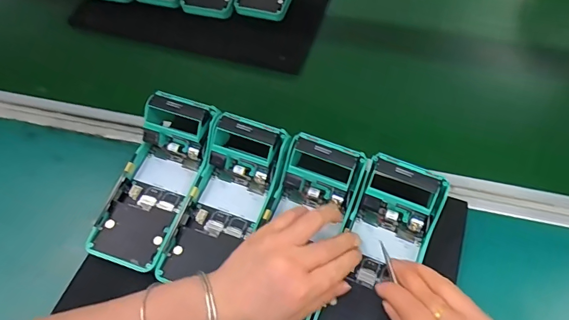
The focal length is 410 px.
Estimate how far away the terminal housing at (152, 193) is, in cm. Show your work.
Opposite edges: (188, 99), (118, 264)
Actual size ≈ 18.7 cm
Size in pixels = √((188 - 118)² + (264 - 99)²) = 179 px
Distance from the camera = focal length · actual size / size in pixels = 410 · 18.7 / 179 = 42.8 cm
